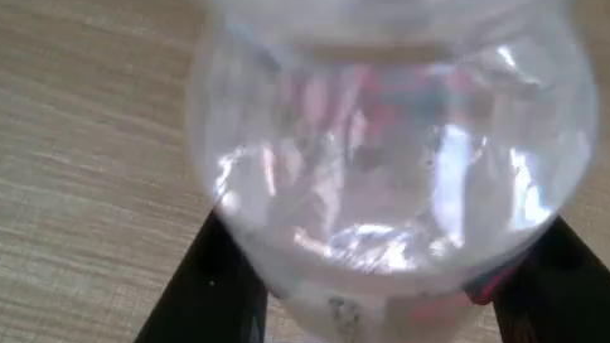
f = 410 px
Input: Work out how far the spot at pixel (x=88, y=313) is from the camera's viewpoint.
Output: The camera depth at the spot at pixel (x=88, y=313) is 7 inches.
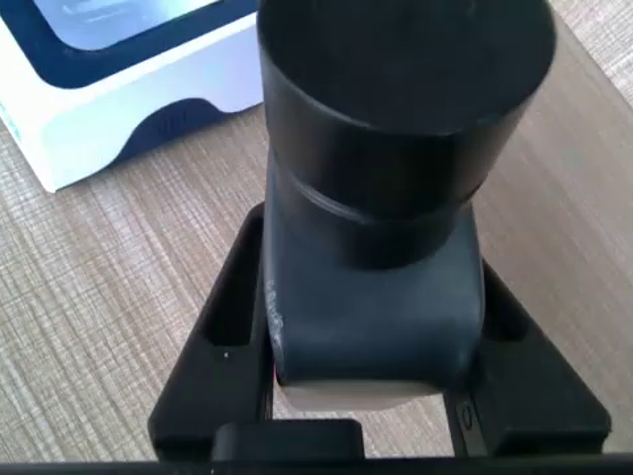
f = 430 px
Input: Work out how far the spot at pixel (x=435, y=290) is from the camera's viewpoint.
Output: The camera depth at the spot at pixel (x=435, y=290) is 3 inches.
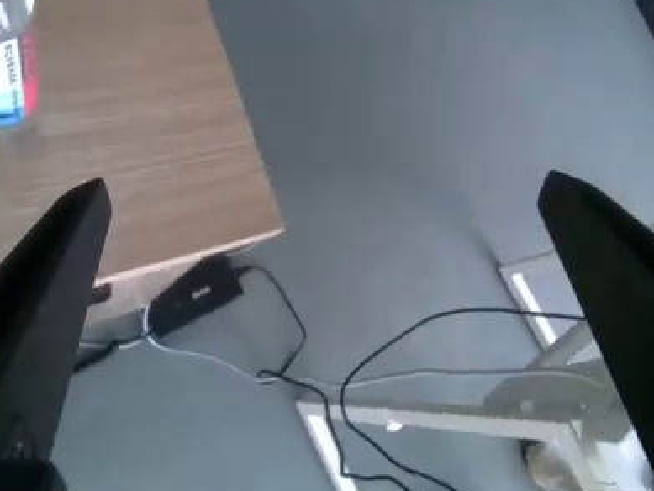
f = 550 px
Input: Work out how far the spot at pixel (x=648, y=330) is from the camera's viewpoint.
Output: The camera depth at the spot at pixel (x=648, y=330) is 4 inches.
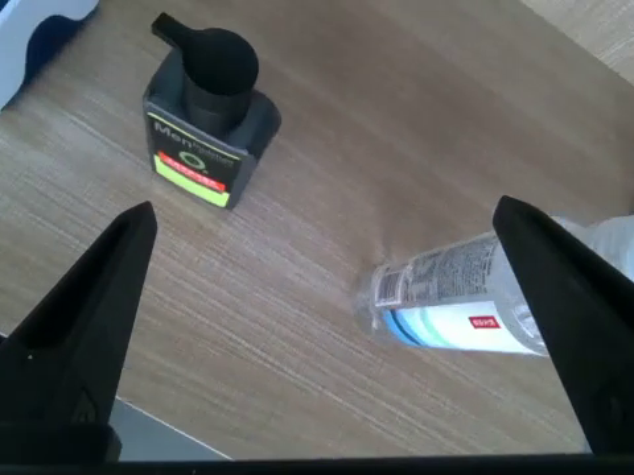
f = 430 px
Input: Work out how far the spot at pixel (x=374, y=432) is from the camera's viewpoint.
Output: The camera depth at the spot at pixel (x=374, y=432) is 12 inches.
